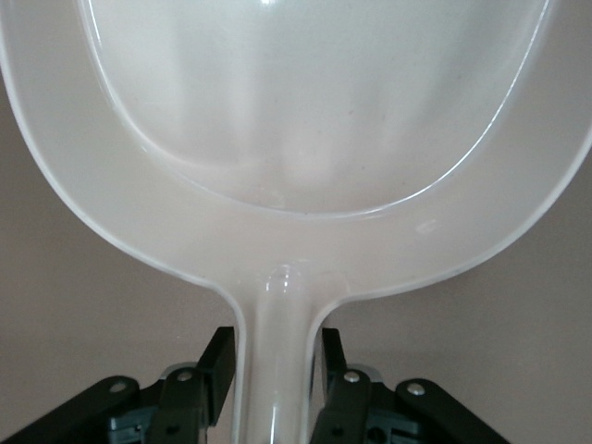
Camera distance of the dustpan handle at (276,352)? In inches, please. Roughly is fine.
The depth is 6 in.
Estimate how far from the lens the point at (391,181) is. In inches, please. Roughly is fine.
Close to 7 in.
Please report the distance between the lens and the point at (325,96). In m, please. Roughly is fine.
Maybe 0.17 m.
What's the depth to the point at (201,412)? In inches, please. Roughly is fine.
Looks like 4 in.
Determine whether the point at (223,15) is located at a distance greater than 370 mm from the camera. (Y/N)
N
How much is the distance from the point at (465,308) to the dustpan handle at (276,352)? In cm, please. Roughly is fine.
About 12 cm apart.
